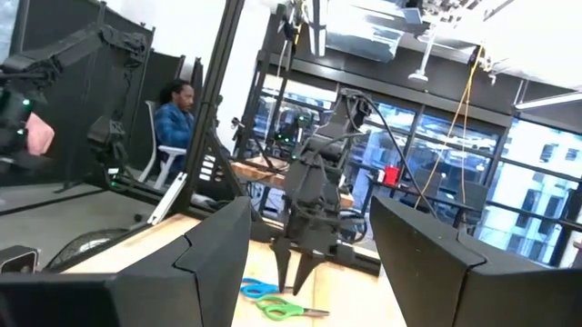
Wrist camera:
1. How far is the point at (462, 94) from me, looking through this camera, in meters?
Roughly 3.927 meters from the viewpoint.
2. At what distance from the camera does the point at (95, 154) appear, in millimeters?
Close to 782 millimeters.
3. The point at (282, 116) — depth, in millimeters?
Around 3856 millimeters.
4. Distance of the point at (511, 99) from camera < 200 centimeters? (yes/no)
no
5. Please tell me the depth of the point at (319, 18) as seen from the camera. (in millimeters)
It's about 2973 millimeters away.
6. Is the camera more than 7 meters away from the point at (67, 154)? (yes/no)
no
